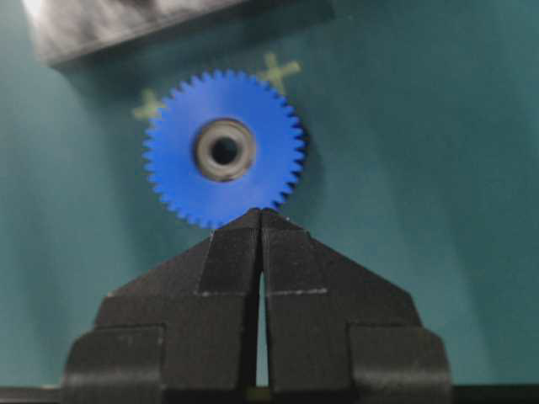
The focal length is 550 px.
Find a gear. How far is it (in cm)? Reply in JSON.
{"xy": [177, 160], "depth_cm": 28.9}
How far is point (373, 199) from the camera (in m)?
0.297
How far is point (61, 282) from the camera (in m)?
0.312
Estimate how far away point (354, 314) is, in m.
0.083
